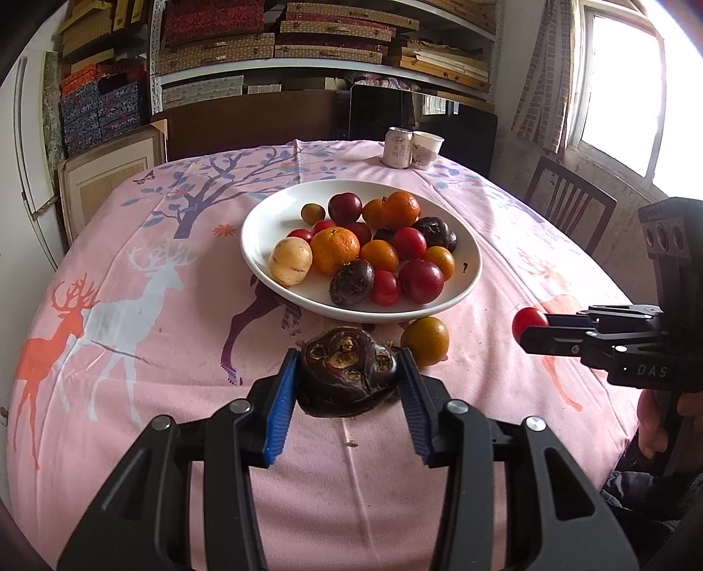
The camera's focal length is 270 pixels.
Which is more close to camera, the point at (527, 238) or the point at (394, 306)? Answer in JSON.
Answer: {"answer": "point at (394, 306)"}
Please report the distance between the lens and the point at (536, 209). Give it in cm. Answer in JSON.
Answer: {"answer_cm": 82.7}
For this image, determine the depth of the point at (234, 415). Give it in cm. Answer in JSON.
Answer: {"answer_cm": 7.1}
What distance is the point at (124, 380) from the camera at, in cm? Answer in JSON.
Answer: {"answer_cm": 15.1}
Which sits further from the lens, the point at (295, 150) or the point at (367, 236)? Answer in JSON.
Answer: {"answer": "point at (295, 150)"}
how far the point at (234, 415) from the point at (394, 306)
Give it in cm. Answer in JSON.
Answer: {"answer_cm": 17.4}
